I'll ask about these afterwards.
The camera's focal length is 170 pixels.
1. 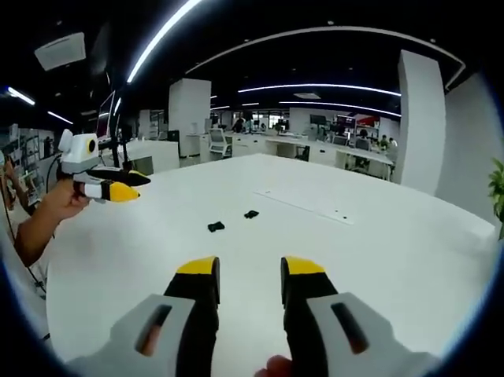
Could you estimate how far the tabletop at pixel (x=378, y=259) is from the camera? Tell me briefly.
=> About 21.9 cm from the camera.
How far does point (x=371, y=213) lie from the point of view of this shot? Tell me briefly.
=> Depth: 37.2 cm.
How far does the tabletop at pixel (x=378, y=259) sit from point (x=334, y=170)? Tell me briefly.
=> Looks like 66.2 cm.
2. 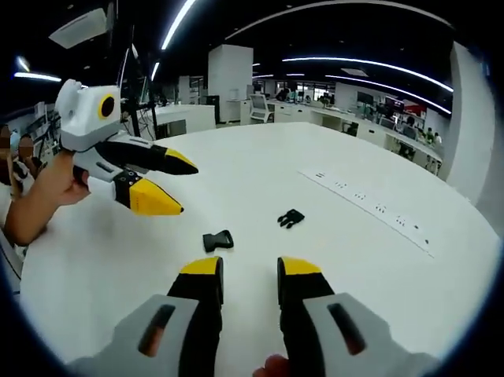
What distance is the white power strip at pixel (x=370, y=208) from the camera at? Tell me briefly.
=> Roughly 20.4 cm.
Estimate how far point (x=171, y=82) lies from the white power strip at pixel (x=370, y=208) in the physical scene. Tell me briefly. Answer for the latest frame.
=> My estimate is 607.5 cm.
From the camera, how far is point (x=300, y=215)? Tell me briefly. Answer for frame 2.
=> The camera is 19.3 cm from point (x=300, y=215).
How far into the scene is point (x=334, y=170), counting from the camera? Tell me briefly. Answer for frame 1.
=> Estimated at 80.4 cm.
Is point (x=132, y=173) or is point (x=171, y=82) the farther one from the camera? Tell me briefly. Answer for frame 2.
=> Point (x=171, y=82) is more distant.
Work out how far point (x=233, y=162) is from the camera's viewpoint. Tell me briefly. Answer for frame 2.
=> About 32.9 cm.
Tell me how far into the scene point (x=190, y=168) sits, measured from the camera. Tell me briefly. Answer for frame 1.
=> Point (x=190, y=168) sits about 72.2 cm away.
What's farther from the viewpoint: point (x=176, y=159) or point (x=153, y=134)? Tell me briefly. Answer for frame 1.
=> Point (x=153, y=134) is the more distant one.
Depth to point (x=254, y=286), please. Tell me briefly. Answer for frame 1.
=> Maybe 19.1 cm.
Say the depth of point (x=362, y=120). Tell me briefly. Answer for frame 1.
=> The depth is 410.5 cm.
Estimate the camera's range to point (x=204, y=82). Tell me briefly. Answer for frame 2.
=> Approximately 443.4 cm.
